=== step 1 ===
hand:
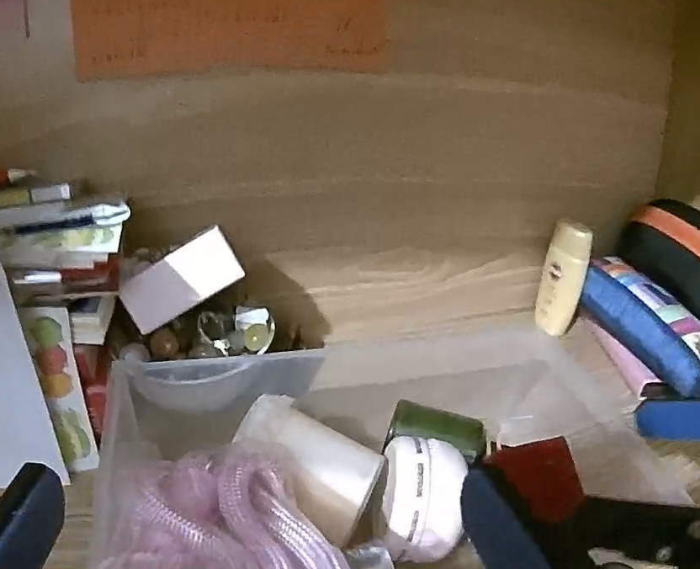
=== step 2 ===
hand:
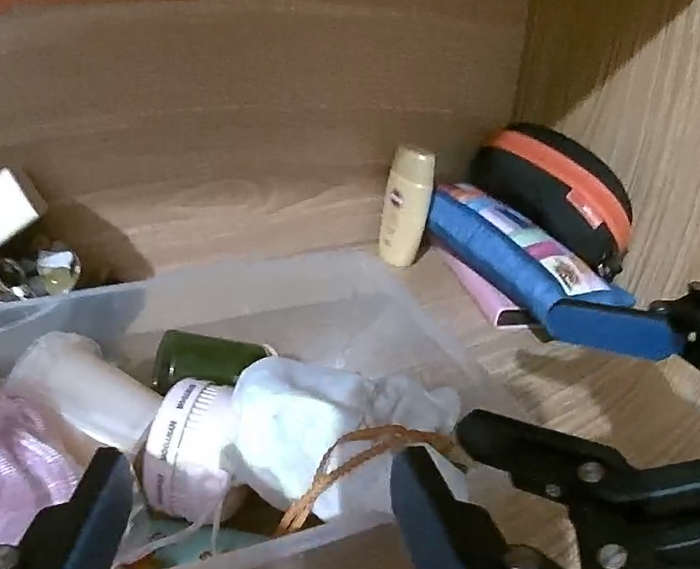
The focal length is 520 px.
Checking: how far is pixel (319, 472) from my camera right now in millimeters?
165 mm
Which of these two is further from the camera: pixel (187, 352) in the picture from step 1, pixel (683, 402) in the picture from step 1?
pixel (187, 352) in the picture from step 1
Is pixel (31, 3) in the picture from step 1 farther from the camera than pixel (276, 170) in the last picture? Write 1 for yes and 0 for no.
0
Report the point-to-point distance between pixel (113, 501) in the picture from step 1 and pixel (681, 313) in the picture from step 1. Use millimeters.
427 mm
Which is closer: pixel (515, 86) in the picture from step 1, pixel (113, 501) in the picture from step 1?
pixel (113, 501) in the picture from step 1
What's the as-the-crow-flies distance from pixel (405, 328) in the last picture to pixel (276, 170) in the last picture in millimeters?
189 mm
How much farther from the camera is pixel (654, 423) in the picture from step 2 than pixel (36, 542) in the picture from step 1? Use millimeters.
251 mm
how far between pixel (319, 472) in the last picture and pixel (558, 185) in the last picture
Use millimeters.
317 mm
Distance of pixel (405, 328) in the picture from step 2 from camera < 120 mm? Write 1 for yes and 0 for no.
0
